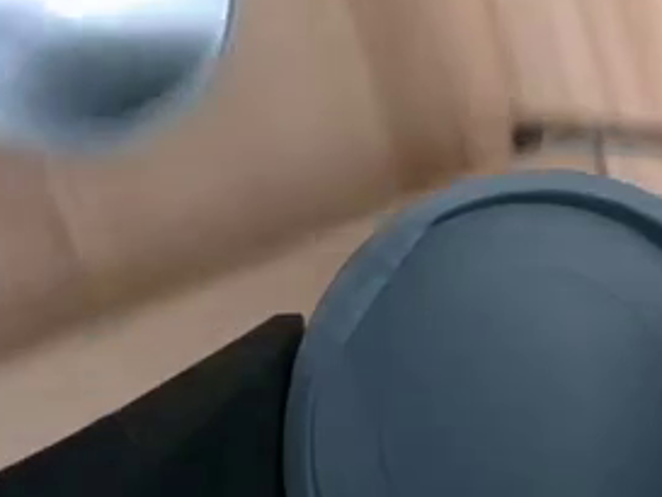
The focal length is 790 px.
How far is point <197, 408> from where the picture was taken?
around 0.080 m
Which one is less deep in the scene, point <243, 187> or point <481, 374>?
point <481, 374>
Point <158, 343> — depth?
around 0.234 m
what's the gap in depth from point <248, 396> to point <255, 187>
around 0.188 m
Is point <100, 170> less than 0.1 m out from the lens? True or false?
false
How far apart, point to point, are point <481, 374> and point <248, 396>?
around 0.029 m
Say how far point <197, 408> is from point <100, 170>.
around 0.198 m
